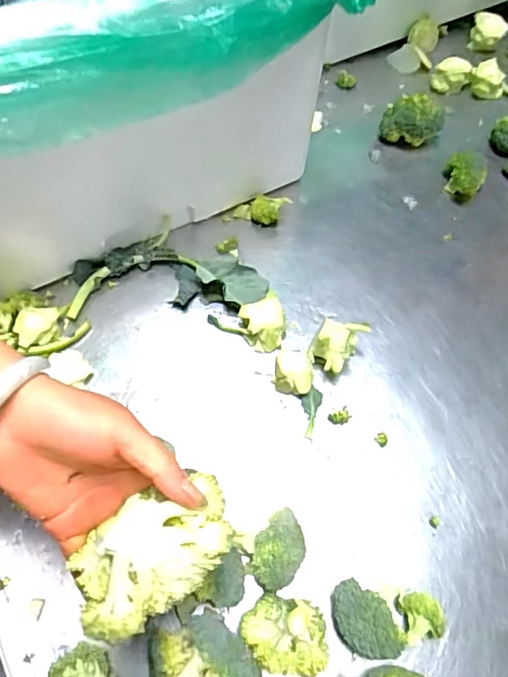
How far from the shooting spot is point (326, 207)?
0.610 m

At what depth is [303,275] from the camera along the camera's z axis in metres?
0.563

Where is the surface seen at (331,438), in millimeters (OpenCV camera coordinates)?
(73, 94, 476)

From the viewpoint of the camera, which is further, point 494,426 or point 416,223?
point 416,223

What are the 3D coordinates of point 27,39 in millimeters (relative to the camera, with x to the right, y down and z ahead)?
(-150, -198, 333)

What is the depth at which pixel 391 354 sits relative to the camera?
0.518 metres

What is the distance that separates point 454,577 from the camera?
42.2cm

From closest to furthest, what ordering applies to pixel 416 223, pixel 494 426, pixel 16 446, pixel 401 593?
pixel 16 446
pixel 401 593
pixel 494 426
pixel 416 223

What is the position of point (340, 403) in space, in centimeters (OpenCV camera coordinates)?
(8.4, 6.3, 49.1)

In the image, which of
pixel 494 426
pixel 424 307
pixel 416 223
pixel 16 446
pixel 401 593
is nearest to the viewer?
pixel 16 446

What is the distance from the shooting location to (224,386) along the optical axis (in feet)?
1.656

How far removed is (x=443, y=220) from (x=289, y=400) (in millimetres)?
299

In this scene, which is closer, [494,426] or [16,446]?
[16,446]

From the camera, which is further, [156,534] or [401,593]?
[401,593]

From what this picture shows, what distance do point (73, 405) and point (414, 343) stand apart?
36.0 centimetres

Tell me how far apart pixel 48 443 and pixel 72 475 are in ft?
0.119

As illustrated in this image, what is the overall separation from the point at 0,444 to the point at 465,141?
63.7 centimetres

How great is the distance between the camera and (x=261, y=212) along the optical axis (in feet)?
1.877

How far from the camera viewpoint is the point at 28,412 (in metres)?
0.280

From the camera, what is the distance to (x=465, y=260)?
57.3cm

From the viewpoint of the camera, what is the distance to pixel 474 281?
561 millimetres

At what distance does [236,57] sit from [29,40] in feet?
0.510

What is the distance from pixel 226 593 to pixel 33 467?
17.4cm
